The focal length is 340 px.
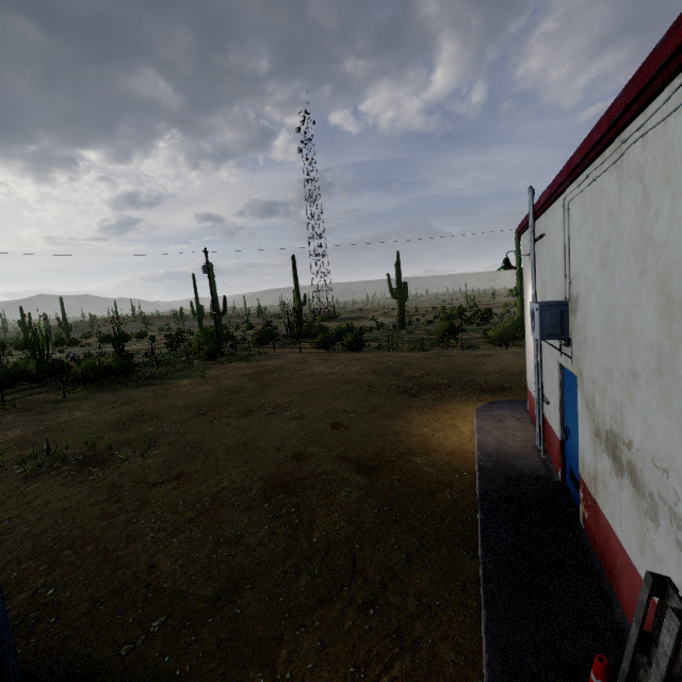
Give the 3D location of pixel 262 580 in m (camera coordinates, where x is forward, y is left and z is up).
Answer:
(4.53, 1.04, -3.18)

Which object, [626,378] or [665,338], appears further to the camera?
[626,378]

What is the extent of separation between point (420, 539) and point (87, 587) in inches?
183

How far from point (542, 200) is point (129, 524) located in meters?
9.14

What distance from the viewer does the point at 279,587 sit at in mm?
4387

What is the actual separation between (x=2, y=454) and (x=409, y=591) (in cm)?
1226

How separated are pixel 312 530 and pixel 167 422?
836 cm

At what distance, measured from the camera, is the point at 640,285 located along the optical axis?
2.87 metres

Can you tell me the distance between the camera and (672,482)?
2.54 metres

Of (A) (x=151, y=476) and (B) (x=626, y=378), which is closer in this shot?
(B) (x=626, y=378)

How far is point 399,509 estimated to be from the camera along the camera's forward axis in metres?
5.77

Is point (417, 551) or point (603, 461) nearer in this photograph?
point (603, 461)

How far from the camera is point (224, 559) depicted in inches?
193

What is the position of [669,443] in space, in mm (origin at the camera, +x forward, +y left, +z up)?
(2559, -2467, -772)

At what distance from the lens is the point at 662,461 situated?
2676 millimetres

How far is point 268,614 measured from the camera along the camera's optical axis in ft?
13.2

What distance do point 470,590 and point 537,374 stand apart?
4.62 metres

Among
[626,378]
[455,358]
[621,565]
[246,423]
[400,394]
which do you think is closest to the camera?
[626,378]

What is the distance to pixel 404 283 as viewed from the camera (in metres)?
41.3

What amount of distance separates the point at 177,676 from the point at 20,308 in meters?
78.9

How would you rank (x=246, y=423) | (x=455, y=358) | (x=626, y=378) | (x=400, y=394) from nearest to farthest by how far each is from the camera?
(x=626, y=378), (x=246, y=423), (x=400, y=394), (x=455, y=358)

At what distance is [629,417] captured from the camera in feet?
10.5

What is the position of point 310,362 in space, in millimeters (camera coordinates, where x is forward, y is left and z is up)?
(22234, 1980, -1424)
